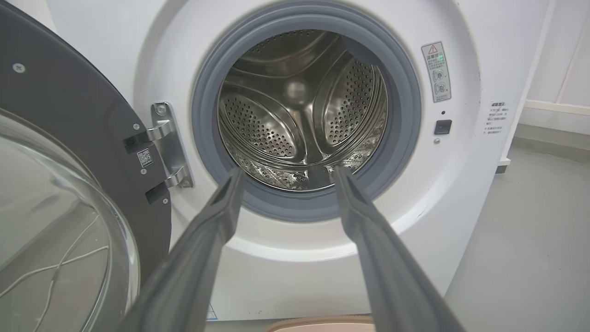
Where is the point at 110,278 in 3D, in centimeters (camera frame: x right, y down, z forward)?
(-20.8, 12.7, 24.8)

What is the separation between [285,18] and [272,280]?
46.9 centimetres

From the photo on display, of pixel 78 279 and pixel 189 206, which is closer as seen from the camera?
pixel 78 279

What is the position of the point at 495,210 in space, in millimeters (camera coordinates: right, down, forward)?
(770, 173, 854)

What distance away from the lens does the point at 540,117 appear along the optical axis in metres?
1.335

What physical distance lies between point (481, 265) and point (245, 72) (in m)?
0.905

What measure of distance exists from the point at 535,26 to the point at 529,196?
980 mm

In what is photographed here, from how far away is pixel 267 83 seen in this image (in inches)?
26.64

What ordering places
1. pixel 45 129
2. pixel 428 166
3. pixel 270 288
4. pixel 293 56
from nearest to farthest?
1. pixel 45 129
2. pixel 428 166
3. pixel 270 288
4. pixel 293 56

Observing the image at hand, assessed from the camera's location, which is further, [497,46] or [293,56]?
[293,56]

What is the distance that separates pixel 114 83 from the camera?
0.286 meters

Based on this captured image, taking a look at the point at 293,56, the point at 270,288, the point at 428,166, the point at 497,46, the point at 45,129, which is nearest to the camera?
the point at 45,129

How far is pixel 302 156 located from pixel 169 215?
20.37 inches

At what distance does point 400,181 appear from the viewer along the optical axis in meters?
0.392

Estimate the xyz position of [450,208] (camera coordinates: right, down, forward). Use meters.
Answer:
(0.271, 0.074, 0.393)

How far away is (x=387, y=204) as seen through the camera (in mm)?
413

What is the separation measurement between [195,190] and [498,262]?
86.7 cm

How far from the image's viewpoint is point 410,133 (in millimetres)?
345

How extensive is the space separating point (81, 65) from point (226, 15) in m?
0.166

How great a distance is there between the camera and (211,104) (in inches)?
12.70

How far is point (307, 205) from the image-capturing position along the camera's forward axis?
434 mm

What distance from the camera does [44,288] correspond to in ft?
0.691
